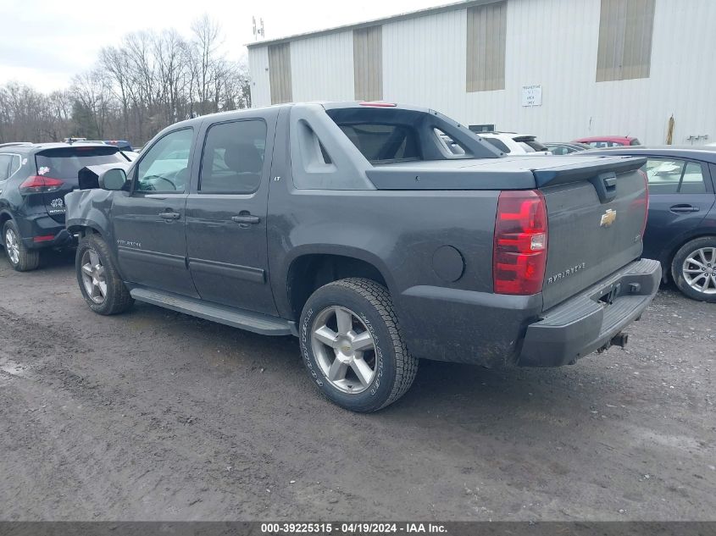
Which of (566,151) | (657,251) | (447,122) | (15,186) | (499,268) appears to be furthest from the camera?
(566,151)

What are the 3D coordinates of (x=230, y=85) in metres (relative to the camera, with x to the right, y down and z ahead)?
(-11.93, -17.11, 55.03)

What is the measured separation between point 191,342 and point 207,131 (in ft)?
6.04

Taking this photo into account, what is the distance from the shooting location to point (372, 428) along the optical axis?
3541 mm

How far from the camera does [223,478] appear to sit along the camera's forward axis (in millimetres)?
3041

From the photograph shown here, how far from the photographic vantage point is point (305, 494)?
2895 millimetres

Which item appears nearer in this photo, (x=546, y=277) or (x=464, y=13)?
(x=546, y=277)

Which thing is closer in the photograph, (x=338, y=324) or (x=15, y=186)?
(x=338, y=324)

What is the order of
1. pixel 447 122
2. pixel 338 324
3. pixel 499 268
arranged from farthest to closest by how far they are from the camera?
pixel 447 122 > pixel 338 324 > pixel 499 268

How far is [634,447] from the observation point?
3.27 meters

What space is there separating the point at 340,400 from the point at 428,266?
116 cm

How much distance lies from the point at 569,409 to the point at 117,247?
13.5ft

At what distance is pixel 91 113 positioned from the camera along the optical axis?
56156 mm

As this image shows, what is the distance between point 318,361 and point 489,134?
1066 cm

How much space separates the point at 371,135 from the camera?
4410mm

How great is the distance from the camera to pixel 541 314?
301 centimetres

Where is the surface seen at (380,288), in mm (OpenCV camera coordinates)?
(140, 124, 3580)

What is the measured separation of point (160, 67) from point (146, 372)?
60.9 meters

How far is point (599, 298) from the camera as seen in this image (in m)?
3.54

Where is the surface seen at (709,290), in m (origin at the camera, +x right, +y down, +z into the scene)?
(3.55, 0.23, 5.92)

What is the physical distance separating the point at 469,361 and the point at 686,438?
1.36 meters

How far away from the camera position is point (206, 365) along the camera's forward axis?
181 inches
